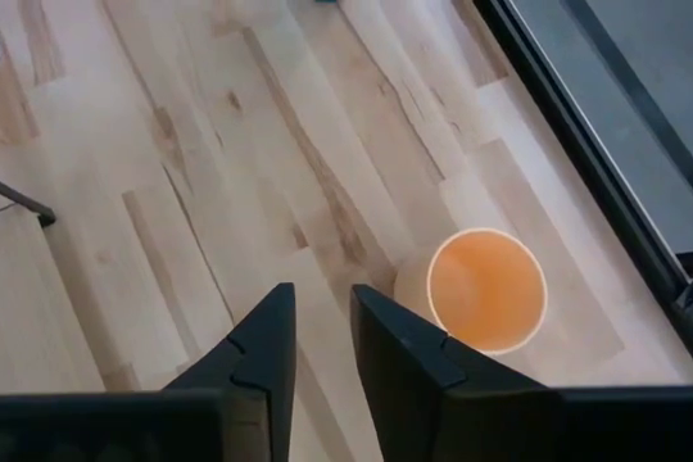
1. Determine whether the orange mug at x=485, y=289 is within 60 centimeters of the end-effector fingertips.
yes
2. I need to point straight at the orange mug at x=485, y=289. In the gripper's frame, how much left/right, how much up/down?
right by 14.8 centimeters, then down by 11.1 centimeters
